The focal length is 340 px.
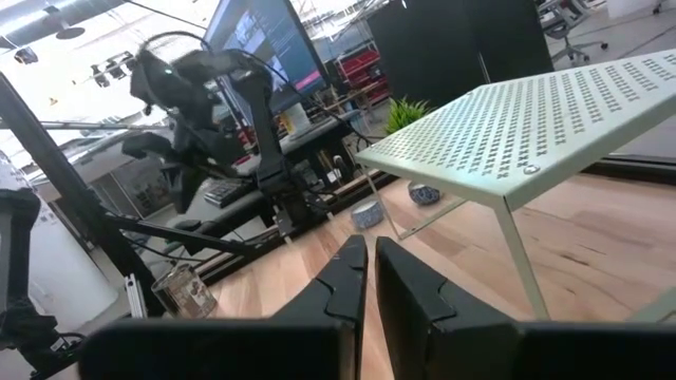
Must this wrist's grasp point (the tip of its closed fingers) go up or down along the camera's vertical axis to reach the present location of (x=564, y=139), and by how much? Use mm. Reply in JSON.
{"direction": "up", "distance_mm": 54}

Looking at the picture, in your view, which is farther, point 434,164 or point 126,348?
point 434,164

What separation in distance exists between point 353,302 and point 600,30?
6.215m

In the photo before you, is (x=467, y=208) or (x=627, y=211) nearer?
(x=627, y=211)

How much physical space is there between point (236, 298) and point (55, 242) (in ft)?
15.212

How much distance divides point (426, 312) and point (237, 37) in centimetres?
139.9

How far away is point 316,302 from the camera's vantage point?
0.065m

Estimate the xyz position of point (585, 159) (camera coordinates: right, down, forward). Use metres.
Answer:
(0.151, -0.020, 0.208)

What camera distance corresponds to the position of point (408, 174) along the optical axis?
332 mm

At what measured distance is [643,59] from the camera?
11.72 inches

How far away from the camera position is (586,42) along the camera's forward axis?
14.719 feet

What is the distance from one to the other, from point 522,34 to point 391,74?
1.718 m

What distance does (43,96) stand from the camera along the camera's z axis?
3817 millimetres

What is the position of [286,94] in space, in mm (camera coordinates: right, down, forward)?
(-179, -343, 1205)

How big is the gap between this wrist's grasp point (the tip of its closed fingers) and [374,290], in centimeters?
36.1

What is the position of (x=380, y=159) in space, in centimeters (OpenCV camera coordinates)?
(5.1, -3.8, 40.6)

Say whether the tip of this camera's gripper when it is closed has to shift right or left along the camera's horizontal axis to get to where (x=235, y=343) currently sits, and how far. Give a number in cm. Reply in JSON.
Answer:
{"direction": "left", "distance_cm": 2.1}

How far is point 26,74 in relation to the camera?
12.145 feet

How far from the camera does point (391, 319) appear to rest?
0.085 metres

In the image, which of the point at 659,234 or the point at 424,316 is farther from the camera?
the point at 659,234

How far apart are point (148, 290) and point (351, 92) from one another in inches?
200.09

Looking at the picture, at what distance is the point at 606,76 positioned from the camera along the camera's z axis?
30.1cm

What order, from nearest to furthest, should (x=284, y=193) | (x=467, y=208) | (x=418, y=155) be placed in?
(x=418, y=155), (x=467, y=208), (x=284, y=193)

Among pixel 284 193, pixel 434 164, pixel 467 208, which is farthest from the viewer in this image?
pixel 284 193

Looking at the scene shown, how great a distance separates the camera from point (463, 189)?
241 millimetres

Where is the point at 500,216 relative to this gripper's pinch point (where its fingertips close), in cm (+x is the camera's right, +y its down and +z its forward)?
(9.0, -0.3, 10.4)

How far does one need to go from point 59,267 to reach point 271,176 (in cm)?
454.3
